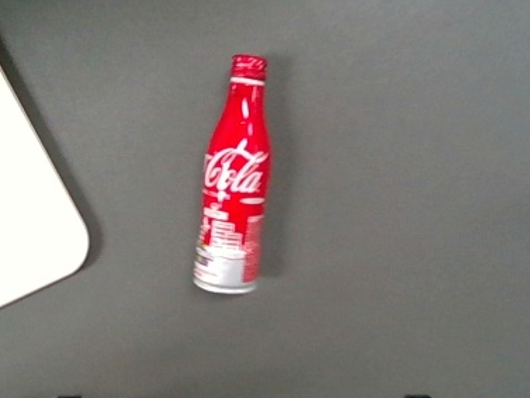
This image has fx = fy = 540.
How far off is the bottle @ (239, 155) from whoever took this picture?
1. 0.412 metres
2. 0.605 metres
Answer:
1. 0.412 metres
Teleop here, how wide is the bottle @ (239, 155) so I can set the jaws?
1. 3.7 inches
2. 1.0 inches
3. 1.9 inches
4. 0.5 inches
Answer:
3. 1.9 inches
